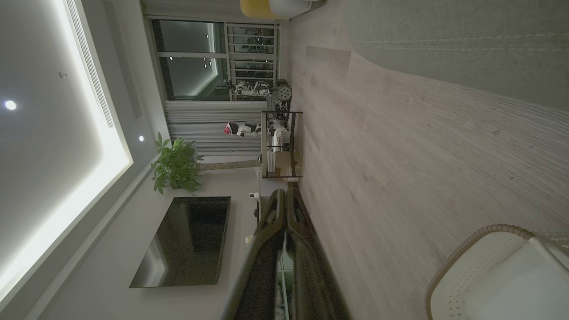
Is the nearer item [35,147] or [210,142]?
[35,147]

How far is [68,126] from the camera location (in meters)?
2.467

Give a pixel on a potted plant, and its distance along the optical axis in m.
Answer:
[175, 166], 3.188 m

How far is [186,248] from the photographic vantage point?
2193mm

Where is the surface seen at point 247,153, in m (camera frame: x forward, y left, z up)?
(3.975, 0.651, 0.124)

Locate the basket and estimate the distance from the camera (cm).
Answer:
(493, 271), 39.2 cm

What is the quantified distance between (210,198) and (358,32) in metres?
2.749

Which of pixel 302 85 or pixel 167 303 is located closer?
pixel 167 303

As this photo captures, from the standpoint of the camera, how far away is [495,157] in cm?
45.4

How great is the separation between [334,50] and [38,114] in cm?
287.7

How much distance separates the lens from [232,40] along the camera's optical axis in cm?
352.6

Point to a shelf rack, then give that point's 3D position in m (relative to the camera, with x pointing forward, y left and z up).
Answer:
(280,142), at (3.086, 0.054, 0.251)

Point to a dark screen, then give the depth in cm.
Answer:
(186, 240), 228.1 cm

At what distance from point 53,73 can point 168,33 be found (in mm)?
1703

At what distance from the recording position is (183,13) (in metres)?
3.043

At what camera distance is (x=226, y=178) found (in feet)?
10.770

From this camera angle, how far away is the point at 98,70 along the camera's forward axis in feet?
8.898

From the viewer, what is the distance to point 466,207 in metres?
0.526

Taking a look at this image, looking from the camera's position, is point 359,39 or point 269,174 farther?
point 269,174

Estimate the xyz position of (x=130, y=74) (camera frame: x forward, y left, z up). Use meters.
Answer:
(3.372, 2.370, 1.324)

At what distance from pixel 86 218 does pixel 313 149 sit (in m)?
2.610
